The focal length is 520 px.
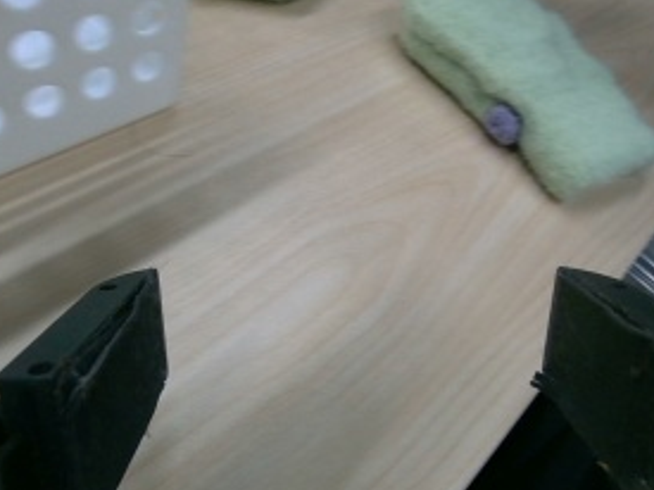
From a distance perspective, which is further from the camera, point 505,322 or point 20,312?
point 505,322

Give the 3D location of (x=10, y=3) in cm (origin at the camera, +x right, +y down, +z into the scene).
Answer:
(-6.4, -4.9, 10.3)

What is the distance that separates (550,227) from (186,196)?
0.126 m

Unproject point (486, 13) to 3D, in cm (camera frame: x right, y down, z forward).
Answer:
(6.3, -9.3, 20.9)

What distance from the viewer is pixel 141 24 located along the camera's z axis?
0.429 ft

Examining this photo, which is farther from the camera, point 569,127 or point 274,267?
point 569,127

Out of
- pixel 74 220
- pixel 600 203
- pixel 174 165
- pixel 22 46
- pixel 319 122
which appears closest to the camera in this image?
pixel 22 46

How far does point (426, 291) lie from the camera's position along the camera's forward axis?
15.2cm

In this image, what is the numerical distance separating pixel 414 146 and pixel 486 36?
5.5cm

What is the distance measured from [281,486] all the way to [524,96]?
0.516 feet

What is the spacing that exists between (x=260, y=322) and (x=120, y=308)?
56 mm

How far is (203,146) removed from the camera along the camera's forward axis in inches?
6.31

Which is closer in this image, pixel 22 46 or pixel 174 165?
pixel 22 46

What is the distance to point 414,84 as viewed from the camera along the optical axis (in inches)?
8.41

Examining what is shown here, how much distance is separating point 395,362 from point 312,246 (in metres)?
0.040

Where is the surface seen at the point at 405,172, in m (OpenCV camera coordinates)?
(0.027, -0.025, 0.180)

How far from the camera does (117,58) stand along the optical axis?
0.436 ft

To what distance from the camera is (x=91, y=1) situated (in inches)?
4.56

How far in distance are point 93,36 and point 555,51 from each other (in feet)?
0.560

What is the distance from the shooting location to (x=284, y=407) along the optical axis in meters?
0.119

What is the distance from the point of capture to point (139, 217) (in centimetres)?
13.8

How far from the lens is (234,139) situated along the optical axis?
0.166 metres

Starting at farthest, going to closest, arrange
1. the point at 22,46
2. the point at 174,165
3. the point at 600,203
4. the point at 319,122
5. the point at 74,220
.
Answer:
the point at 600,203 > the point at 319,122 > the point at 174,165 > the point at 74,220 > the point at 22,46
